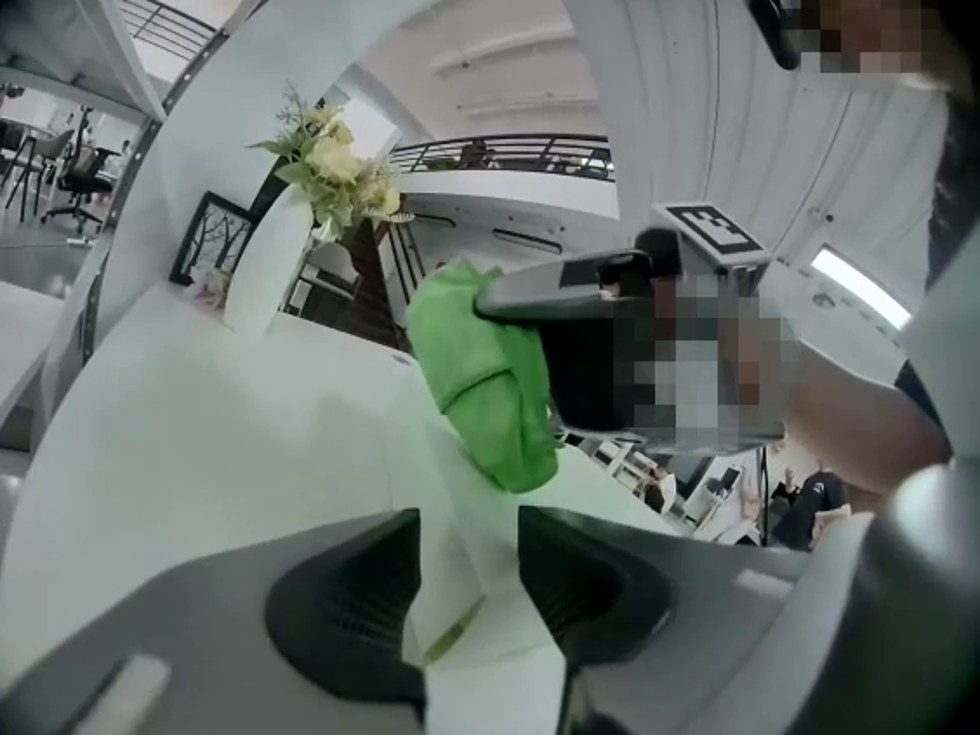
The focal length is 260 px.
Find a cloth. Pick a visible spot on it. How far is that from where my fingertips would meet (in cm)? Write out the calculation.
Where the fingertips would meet: pixel (488, 503), depth: about 11.0 cm
Cloth: pixel (483, 370), depth: about 15.6 cm
Forward = object depth - fingertip depth = 15.6 - 11.0 = 4.6 cm
Right of the fingertips: about 0.0 cm
Down from the fingertips: about -6.1 cm
Straight-line distance = sqrt(forward^2 + right^2 + down^2) = sqrt(4.6^2 + 0.0^2 + (-6.1)^2) = 7.6 cm
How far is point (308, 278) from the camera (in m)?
1.786
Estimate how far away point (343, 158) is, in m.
0.238
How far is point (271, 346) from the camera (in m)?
0.299
